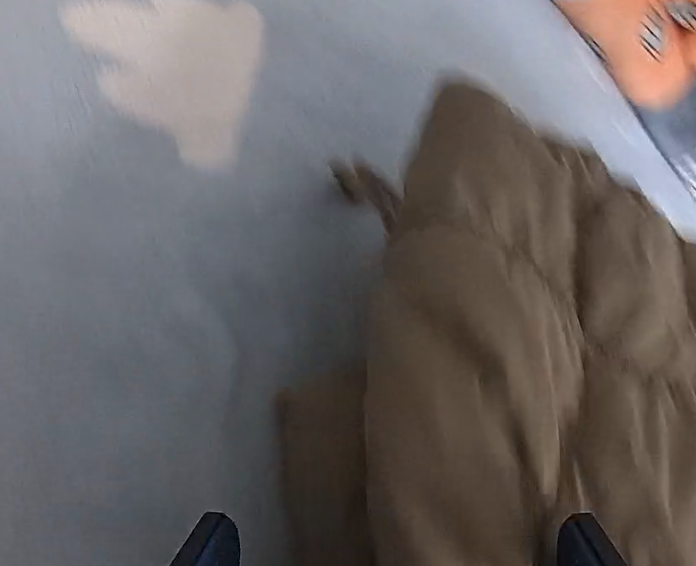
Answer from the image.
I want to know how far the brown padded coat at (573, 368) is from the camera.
roughly 13.3 centimetres
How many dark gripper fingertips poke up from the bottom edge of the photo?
Two fingertips
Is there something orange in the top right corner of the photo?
Yes, there is.
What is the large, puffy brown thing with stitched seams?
It is a padded, quilted fabric item that looks like a puffer garment.
